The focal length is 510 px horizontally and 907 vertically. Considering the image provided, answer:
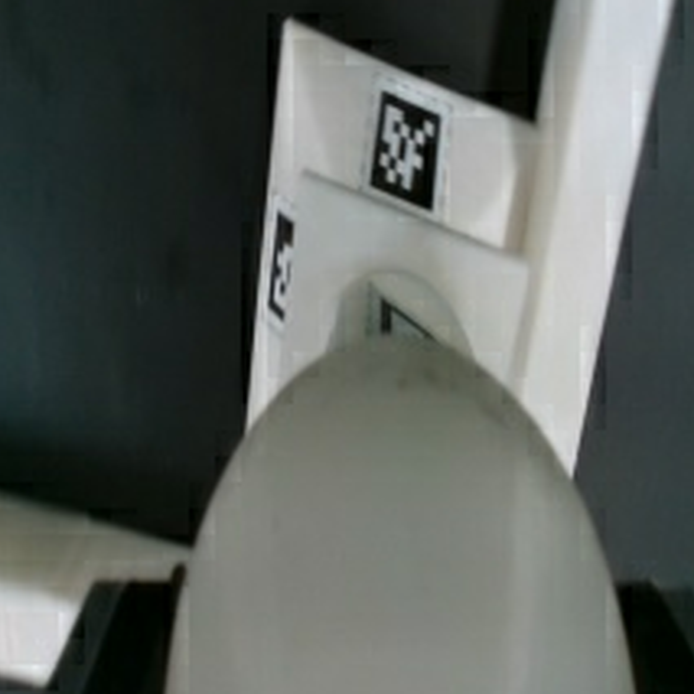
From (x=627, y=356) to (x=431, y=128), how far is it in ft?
0.301

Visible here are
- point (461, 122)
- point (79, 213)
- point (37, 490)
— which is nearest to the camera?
point (461, 122)

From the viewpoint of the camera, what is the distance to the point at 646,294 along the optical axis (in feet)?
0.615

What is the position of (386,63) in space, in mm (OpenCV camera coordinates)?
(13, -52, 167)

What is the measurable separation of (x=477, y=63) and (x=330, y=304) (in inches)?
3.28

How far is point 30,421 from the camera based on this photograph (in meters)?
0.202

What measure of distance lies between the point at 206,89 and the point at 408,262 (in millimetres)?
92

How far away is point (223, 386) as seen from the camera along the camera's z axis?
0.198 meters

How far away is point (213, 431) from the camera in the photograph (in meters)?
0.201

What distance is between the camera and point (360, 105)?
0.165 meters

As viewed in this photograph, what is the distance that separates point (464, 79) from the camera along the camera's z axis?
0.175m

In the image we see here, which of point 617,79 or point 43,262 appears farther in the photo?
point 43,262

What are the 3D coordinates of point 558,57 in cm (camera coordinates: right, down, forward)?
(6.7, -5.2, 16.3)

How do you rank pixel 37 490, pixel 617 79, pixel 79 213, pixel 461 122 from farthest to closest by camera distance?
pixel 37 490, pixel 79 213, pixel 461 122, pixel 617 79

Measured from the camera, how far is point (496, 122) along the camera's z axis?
0.548 ft

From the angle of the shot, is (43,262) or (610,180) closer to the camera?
(610,180)

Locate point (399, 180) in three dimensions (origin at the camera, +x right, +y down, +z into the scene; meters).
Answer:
(0.016, -0.029, 0.161)

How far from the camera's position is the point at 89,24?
0.175 meters

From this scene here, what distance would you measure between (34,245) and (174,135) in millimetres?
58

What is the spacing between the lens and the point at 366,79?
166 millimetres

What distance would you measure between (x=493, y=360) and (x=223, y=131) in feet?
0.346

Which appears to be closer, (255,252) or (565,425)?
(565,425)

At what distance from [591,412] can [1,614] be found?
0.219m
